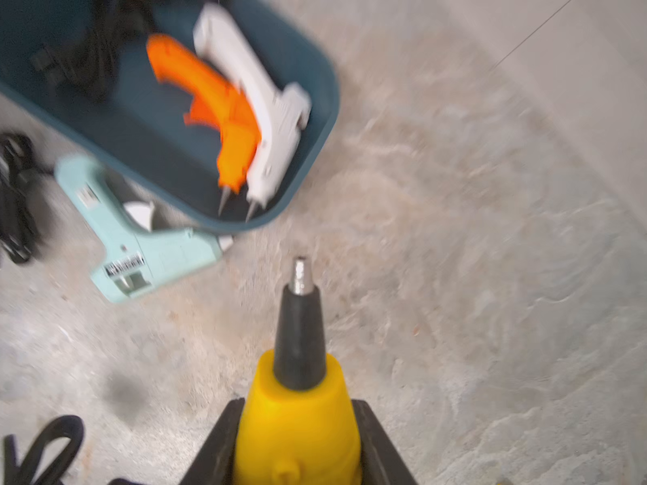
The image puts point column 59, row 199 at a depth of 218 millimetres.
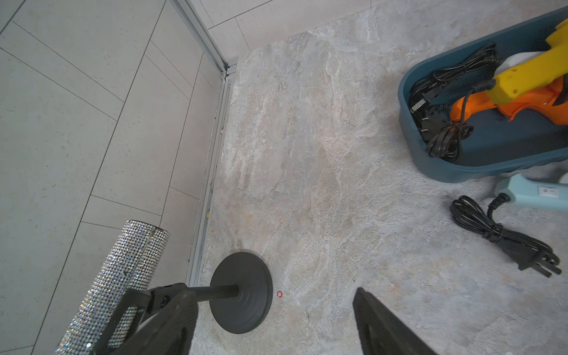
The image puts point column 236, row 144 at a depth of 431 millimetres.
